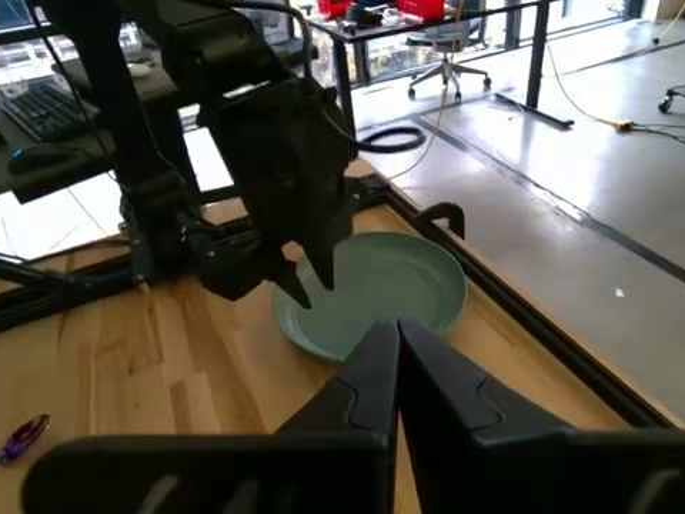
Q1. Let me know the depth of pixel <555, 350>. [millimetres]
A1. 518 millimetres or so.

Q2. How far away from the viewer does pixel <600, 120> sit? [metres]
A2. Around 3.097 metres.

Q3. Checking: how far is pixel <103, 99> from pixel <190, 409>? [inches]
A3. Just about 14.8 inches.

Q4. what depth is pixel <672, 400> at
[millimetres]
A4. It's 1398 millimetres away.

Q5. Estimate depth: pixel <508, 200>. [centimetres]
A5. 246.1 centimetres.

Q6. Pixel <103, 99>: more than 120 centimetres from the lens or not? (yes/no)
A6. no

